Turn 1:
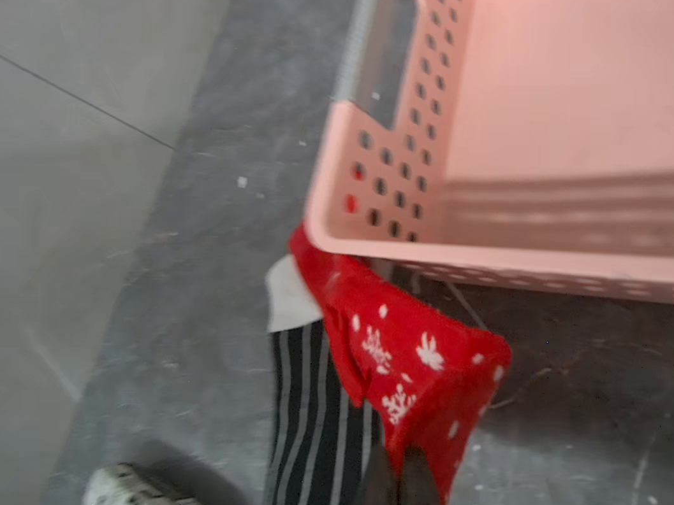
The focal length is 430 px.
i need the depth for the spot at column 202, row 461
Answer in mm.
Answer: Looks like 310 mm.
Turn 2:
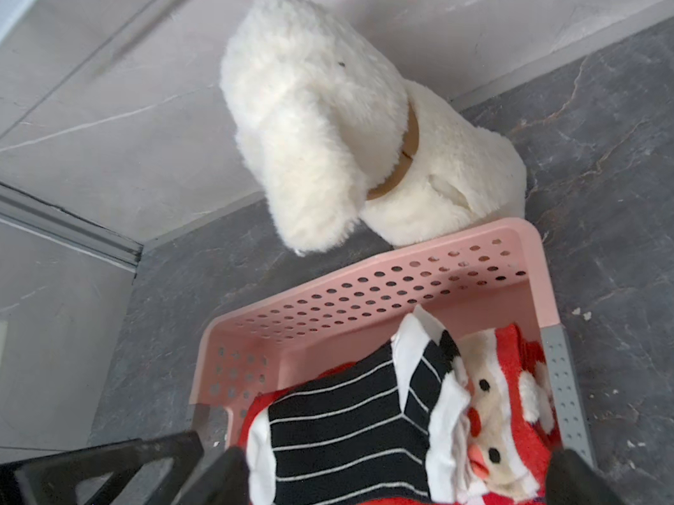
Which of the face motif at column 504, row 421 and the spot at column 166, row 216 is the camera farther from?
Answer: Looks like the spot at column 166, row 216.
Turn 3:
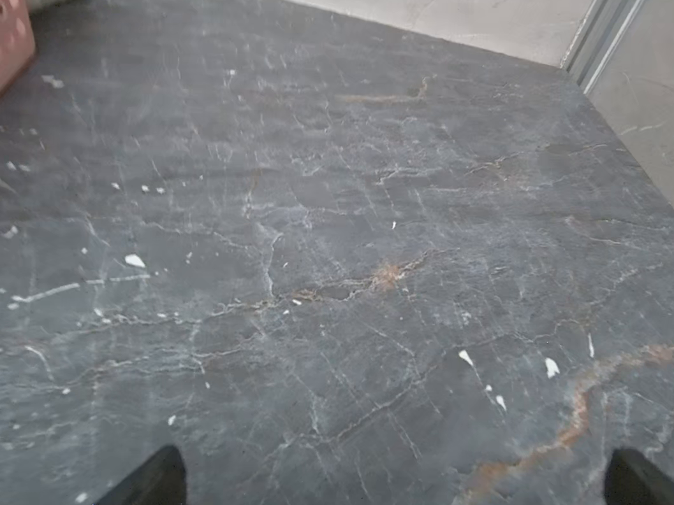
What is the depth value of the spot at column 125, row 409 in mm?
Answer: The depth is 173 mm.
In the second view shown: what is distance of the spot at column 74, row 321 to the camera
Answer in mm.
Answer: Roughly 737 mm from the viewpoint.
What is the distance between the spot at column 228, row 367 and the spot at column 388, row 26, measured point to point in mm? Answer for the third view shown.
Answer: Around 394 mm, point to point.
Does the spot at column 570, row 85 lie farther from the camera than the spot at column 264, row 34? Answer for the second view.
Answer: yep
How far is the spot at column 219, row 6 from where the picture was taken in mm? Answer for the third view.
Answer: The camera is 396 mm from the spot at column 219, row 6.
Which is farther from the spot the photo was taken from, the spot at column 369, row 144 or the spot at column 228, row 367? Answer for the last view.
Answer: The more distant is the spot at column 369, row 144.
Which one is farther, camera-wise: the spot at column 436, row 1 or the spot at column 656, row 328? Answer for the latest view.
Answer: Looks like the spot at column 436, row 1.
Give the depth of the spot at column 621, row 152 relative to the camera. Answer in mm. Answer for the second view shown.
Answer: Somewhere near 293 mm.
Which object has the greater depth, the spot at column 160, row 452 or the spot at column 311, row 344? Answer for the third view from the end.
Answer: The spot at column 160, row 452 is further away.
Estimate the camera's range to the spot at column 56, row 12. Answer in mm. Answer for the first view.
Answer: It's roughly 492 mm from the lens.
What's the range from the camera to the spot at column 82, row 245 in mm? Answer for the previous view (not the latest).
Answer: It's 751 mm away.
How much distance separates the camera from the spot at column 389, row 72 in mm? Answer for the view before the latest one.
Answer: Roughly 250 mm.
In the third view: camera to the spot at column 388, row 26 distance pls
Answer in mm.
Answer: It's about 452 mm away.
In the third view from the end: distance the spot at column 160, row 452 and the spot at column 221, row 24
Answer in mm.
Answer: Roughly 414 mm in a straight line.
